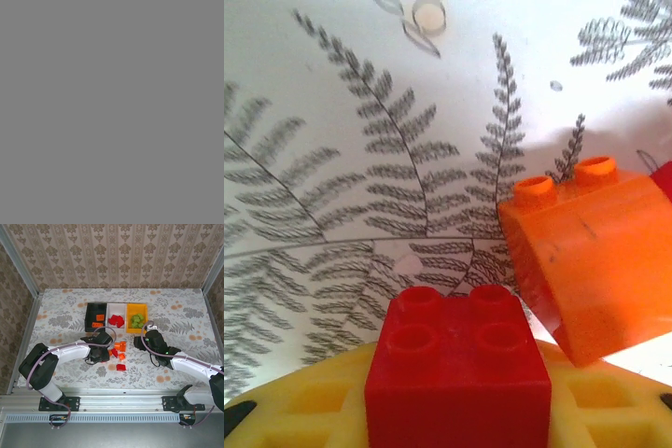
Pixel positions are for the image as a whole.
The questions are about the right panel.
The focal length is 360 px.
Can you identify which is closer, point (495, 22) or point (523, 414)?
point (523, 414)

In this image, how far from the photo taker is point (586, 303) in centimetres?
7.0

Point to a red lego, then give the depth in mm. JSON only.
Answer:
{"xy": [457, 365], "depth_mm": 64}

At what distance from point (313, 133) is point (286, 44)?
0.062 ft

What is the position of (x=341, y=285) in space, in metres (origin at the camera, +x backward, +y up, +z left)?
(-0.092, -0.016, 0.027)

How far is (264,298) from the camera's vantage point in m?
0.090

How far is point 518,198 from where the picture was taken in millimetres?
83

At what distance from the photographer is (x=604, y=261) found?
0.230 feet

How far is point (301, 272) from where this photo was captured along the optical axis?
89 mm

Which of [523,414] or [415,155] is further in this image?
[415,155]

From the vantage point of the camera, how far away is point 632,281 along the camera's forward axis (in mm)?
70

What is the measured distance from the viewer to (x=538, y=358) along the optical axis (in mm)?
65

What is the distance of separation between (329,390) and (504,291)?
42mm

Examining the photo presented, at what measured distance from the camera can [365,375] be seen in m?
0.072

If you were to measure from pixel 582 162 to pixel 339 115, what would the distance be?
0.060m

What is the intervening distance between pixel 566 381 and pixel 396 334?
0.112ft

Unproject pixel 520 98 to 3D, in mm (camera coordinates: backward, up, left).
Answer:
(-87, 30, -17)
